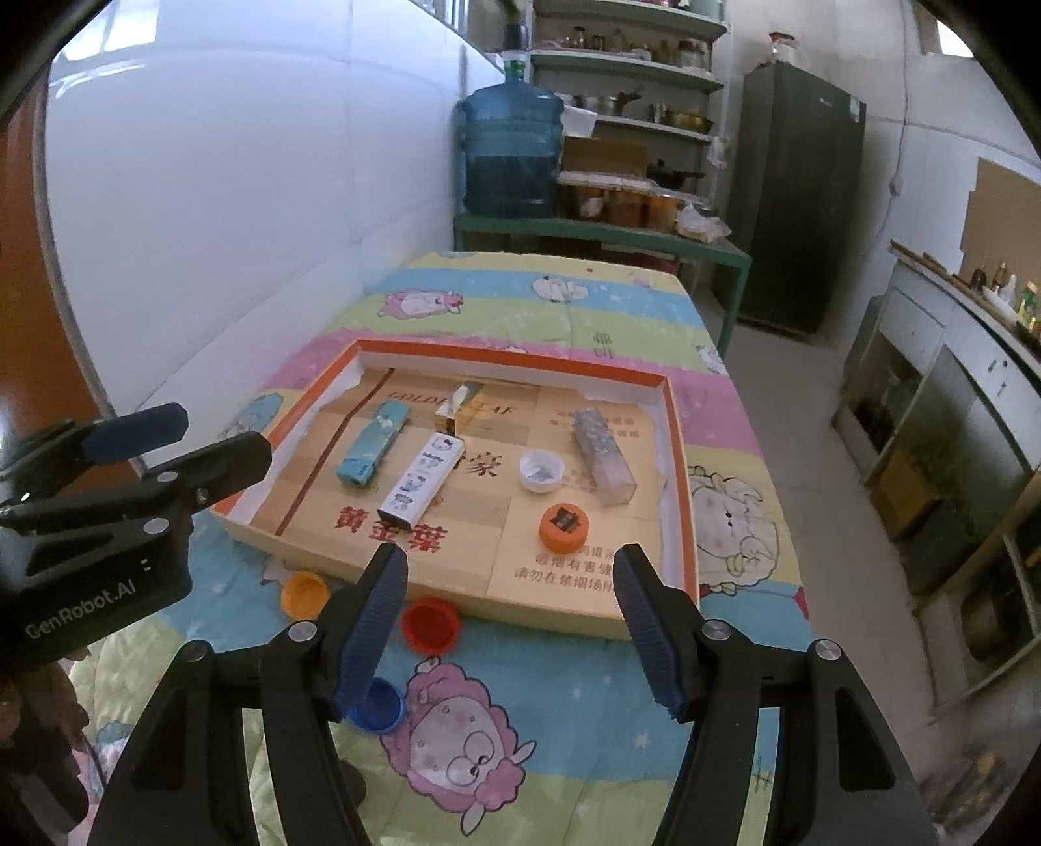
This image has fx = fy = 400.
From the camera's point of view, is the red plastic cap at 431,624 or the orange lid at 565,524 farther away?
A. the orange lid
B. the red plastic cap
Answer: A.
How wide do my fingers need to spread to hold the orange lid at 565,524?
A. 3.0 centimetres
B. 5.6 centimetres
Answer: A.
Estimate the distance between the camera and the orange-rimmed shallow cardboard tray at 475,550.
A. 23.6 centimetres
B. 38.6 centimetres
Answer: A.
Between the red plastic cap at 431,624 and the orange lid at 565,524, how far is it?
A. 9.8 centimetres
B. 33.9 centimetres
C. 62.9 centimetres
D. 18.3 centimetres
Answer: A.
